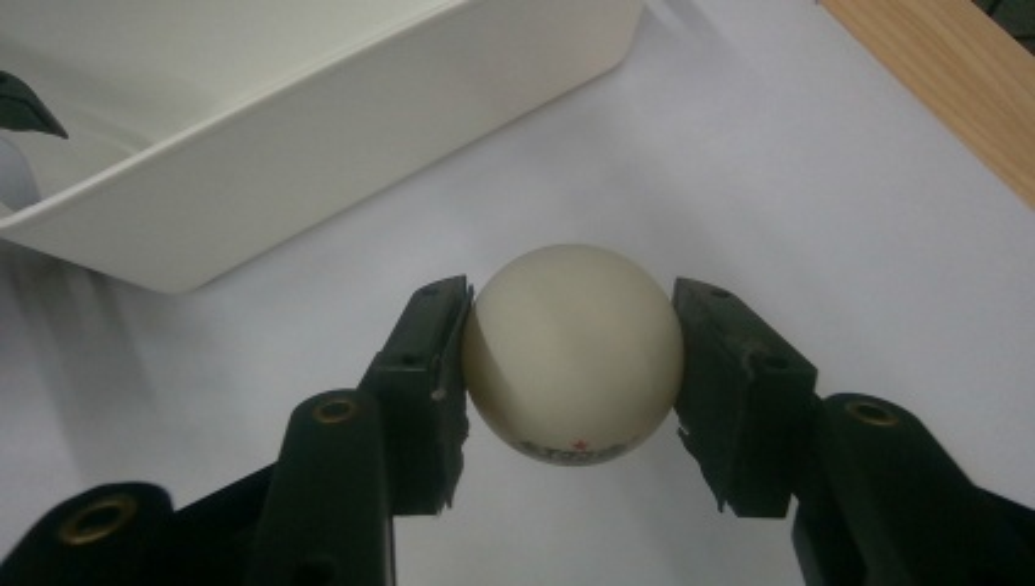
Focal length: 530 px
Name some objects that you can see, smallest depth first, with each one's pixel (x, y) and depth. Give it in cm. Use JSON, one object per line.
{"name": "white plastic bin", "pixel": [211, 135], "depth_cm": 16.8}
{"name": "wooden board", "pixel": [958, 62], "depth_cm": 29.0}

